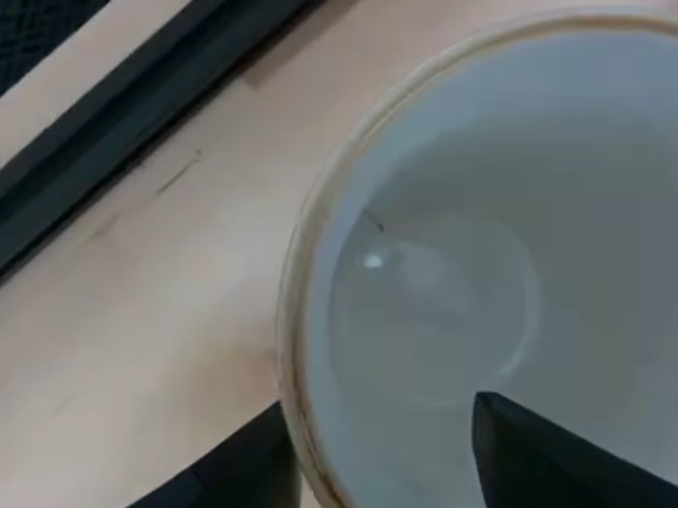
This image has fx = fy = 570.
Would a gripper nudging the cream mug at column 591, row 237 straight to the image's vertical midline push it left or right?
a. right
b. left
b
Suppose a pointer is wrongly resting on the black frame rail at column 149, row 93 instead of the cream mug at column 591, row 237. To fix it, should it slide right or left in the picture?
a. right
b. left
a
